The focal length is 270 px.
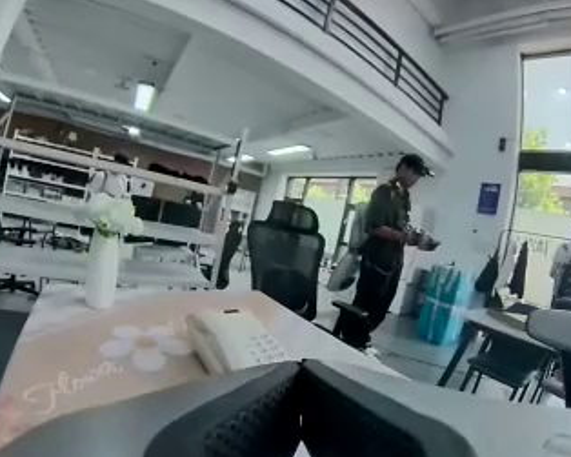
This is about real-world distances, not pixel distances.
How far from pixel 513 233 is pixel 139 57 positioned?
5.242 metres

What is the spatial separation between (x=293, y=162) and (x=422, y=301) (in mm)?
3722

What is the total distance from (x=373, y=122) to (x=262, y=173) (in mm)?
3201

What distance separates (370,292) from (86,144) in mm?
6389

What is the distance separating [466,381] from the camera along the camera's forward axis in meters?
1.576

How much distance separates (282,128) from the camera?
164.48 inches

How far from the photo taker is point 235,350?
422mm

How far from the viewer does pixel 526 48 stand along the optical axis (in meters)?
2.871

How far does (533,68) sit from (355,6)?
2985 millimetres

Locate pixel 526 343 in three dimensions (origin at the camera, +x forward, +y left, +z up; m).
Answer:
(0.969, -1.113, -0.547)

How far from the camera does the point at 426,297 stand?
9.368ft

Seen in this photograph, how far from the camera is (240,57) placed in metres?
2.139

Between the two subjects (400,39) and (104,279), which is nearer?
(104,279)

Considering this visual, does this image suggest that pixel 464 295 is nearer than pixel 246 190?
Yes

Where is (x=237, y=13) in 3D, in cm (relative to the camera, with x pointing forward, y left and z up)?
(184.3, 40.4, 171.0)

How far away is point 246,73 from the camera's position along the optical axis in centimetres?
291.0

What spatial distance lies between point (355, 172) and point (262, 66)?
3.324m

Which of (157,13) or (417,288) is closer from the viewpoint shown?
(157,13)

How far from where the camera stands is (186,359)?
1.578ft

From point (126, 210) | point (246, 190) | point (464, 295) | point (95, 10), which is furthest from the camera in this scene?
point (246, 190)

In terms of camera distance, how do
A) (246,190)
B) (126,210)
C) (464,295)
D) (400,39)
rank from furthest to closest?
1. (246,190)
2. (400,39)
3. (464,295)
4. (126,210)

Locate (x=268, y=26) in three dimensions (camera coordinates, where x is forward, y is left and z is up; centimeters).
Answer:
(199.7, 16.3, 170.0)

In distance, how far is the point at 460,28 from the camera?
3.311 meters
